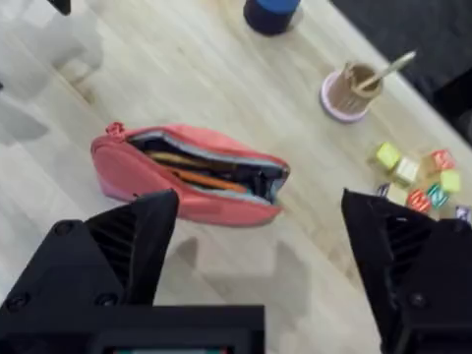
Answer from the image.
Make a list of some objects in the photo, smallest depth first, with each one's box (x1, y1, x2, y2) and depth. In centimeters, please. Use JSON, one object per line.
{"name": "wooden stick", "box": [146, 150, 210, 168], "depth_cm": 38.7}
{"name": "orange pen", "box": [163, 165, 248, 193], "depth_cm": 40.4}
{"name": "pink pencil case", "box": [91, 122, 290, 226], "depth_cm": 41.4}
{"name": "wooden stick", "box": [354, 51, 416, 91], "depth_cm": 46.7}
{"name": "brown cup", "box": [327, 63, 383, 115], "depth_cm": 50.2}
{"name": "small colorful cube", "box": [376, 183, 407, 206], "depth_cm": 50.4}
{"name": "small colorful cube", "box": [407, 189, 432, 212], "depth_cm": 51.1}
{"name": "small colorful cube", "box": [376, 143, 401, 171], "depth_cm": 51.7}
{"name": "small colorful cube", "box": [394, 157, 420, 184], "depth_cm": 51.9}
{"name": "small colorful cube", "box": [427, 183, 448, 208], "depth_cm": 52.0}
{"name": "small colorful cube", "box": [440, 169, 461, 194], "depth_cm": 53.3}
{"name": "small colorful cube", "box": [431, 149, 455, 172], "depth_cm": 53.8}
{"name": "pink coaster", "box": [321, 71, 368, 123], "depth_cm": 54.2}

